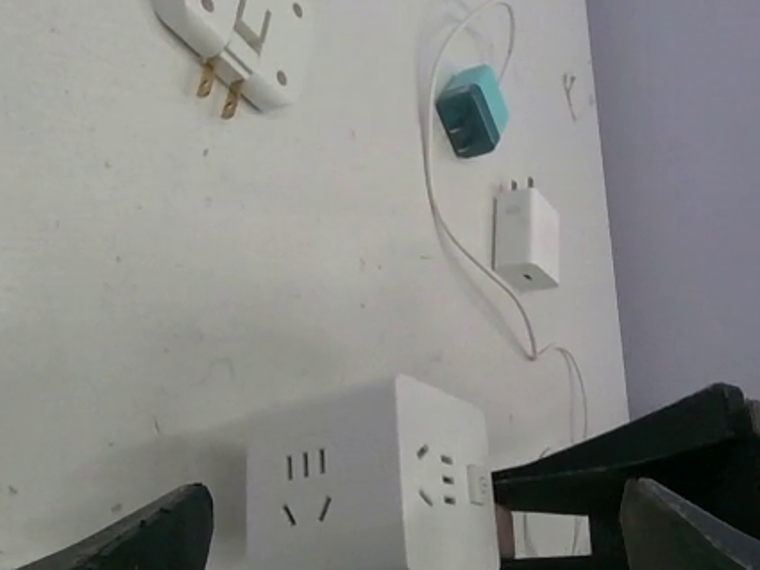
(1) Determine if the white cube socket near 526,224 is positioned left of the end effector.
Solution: no
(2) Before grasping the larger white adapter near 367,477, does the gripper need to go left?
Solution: yes
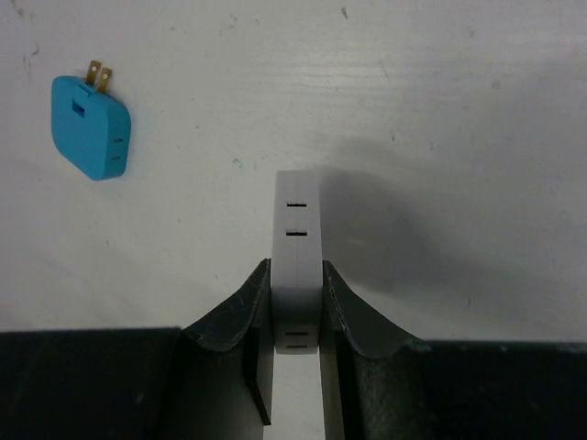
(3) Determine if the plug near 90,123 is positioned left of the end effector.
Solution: yes
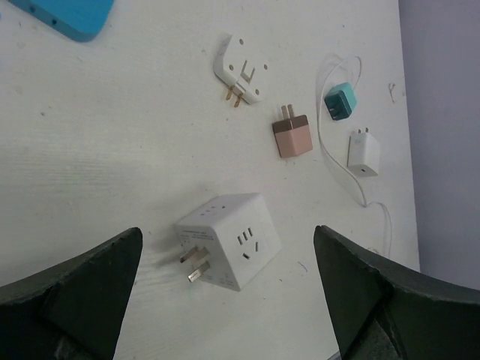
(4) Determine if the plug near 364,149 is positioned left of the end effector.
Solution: no
